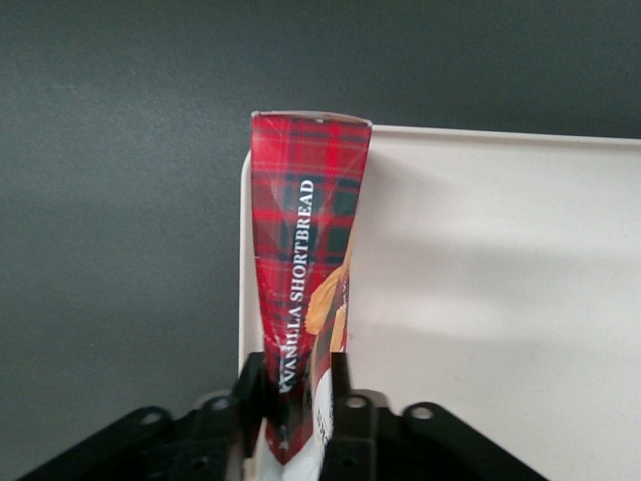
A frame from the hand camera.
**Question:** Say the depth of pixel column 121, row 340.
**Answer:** 247 mm

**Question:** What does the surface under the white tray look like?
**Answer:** It is a plain, dark grey surface.

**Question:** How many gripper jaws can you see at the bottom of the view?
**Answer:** There are two black gripper jaws.

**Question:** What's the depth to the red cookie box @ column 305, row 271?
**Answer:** 130 mm

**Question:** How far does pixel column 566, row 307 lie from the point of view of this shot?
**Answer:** 241 mm

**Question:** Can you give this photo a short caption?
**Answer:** A robot gripper holds a red tartan box of vanilla shortbread over the edge of a white tray.

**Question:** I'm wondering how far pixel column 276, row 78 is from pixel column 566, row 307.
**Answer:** 225 mm

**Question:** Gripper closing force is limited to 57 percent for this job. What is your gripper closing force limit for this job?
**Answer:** The gripper closing force limit is 57 percent.

